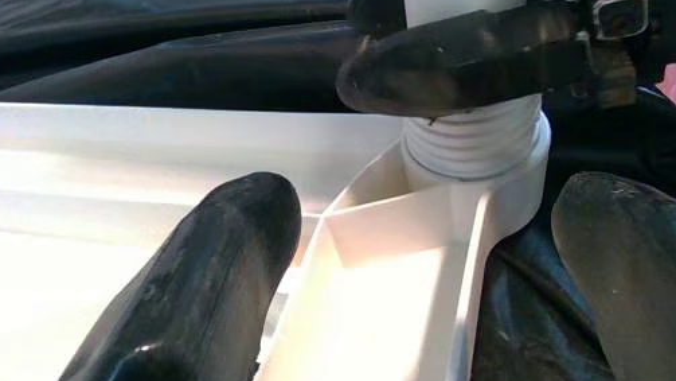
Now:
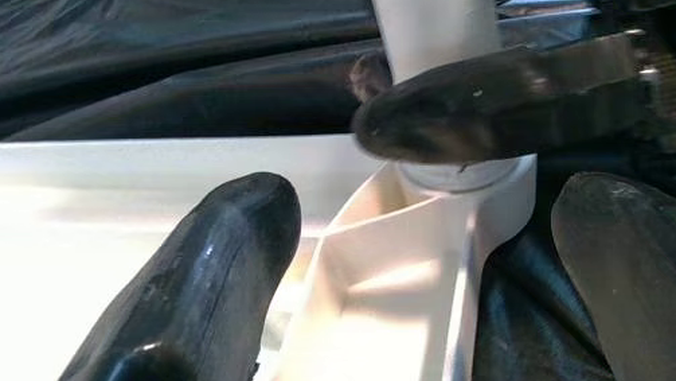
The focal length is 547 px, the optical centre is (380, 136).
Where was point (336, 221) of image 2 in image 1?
[337, 203]
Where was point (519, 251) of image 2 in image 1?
[524, 243]
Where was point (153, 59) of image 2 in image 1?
[149, 25]
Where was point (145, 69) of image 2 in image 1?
[140, 34]
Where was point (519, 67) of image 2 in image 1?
moved
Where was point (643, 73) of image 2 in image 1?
moved
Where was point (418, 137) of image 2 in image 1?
moved
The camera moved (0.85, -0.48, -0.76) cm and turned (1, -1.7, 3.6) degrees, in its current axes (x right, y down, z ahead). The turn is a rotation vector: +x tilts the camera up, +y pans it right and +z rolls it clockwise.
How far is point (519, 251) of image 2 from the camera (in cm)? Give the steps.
In image 1: (524, 243)
Lens distortion: small
Corrected for the turn = (524, 243) rotated by (-1, 1.7, -3.6) degrees = (549, 244)
Parallax in x = 549 − 519 = 30 px
Pixels from centre = 549 − 380 = 169 px
Depth = (focal length × move right − pixels from centre × move ahead) / parallax = (547 × 0.85 − 169 × (-0.76)) / 30 = (464.95 − (-128.44)) / 30 = 593.39 / 30 = 19.8 cm
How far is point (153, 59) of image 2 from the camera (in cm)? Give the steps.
In image 1: (149, 25)
Lens distortion: small
Corrected for the turn = (149, 25) rotated by (-1, 1.7, -3.6) degrees = (162, 50)
Parallax in x = 162 − 153 = 9 px, too small to triangulate
Depth ≈ 34.3 cm
